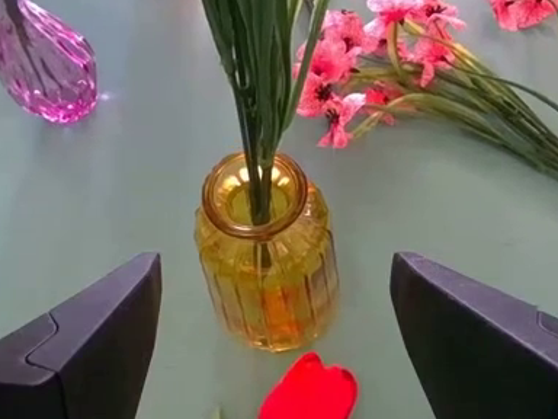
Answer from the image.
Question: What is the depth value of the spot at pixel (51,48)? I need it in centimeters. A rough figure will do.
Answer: Roughly 28 centimeters from the viewpoint.

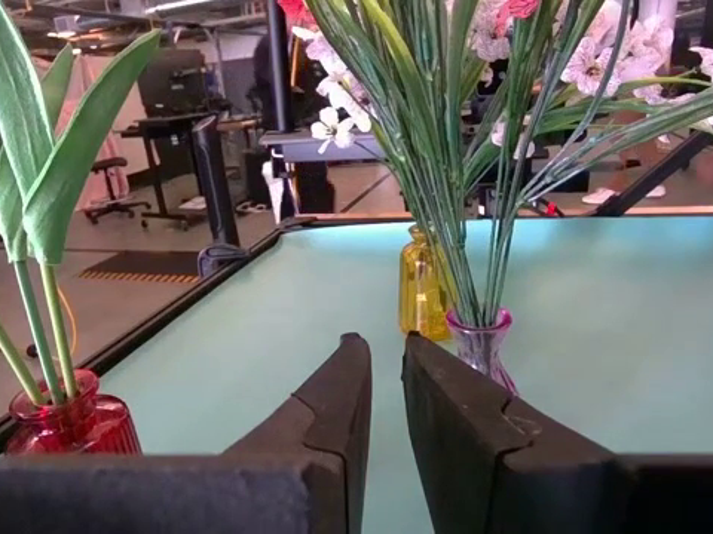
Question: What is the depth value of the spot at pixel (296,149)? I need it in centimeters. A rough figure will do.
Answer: Roughly 115 centimeters from the viewpoint.

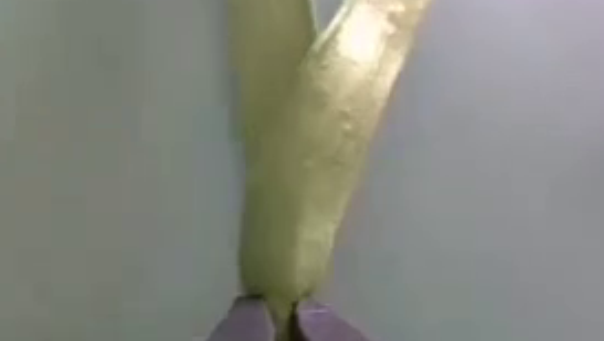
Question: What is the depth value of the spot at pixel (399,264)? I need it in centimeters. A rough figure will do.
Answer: Roughly 14 centimeters from the viewpoint.

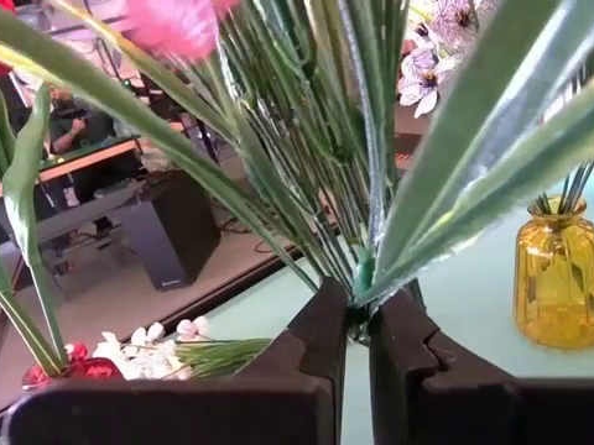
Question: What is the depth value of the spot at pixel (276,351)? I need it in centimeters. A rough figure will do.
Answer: Roughly 7 centimeters from the viewpoint.

